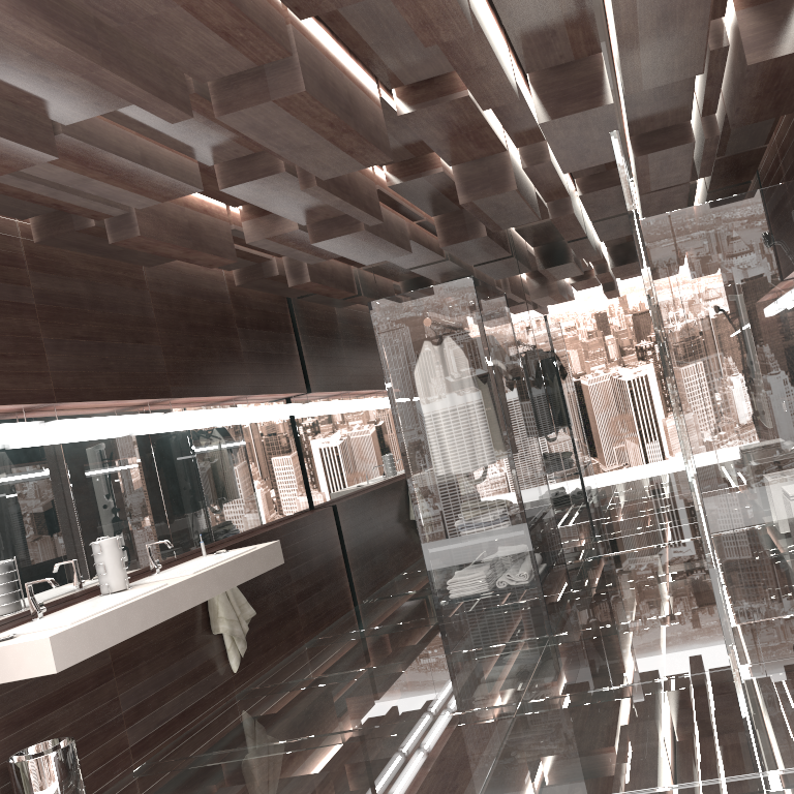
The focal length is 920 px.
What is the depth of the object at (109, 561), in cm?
425.7
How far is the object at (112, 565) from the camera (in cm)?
425.1
